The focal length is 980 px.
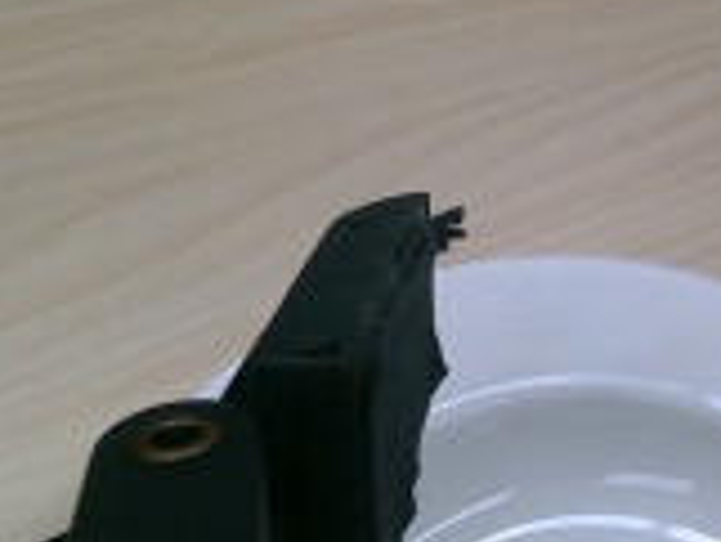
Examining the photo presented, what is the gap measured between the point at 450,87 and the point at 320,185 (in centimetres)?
5.8

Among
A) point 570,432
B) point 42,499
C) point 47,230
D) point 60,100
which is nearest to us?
point 570,432

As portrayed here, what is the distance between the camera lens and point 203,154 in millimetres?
279

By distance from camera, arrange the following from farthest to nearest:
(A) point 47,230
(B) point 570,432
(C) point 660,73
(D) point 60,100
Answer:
1. (C) point 660,73
2. (D) point 60,100
3. (A) point 47,230
4. (B) point 570,432

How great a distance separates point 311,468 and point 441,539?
13.0 cm

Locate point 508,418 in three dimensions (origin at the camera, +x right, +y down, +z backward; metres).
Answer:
(0.030, 0.030, -0.196)

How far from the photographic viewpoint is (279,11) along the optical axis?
1.042 ft

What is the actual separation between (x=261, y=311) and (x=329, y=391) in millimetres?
177

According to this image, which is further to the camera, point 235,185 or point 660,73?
point 660,73

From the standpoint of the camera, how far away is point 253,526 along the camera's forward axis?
0.209 ft

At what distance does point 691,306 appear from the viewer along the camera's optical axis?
20.6 cm

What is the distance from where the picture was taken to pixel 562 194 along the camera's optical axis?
280 mm

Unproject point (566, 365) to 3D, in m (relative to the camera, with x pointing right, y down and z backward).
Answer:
(0.043, 0.020, -0.199)

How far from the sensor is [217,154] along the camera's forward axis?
10.99 inches

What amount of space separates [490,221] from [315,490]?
0.20 metres

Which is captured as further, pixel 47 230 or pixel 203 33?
pixel 203 33

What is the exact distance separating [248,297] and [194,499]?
0.612 ft

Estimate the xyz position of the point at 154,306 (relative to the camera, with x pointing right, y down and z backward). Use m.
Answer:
(-0.048, 0.008, -0.250)

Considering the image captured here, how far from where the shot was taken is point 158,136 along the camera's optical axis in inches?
11.11

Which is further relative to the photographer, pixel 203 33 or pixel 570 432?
pixel 203 33

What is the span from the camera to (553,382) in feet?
0.65

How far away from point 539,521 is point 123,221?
0.13 meters

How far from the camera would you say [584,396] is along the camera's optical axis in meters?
0.20
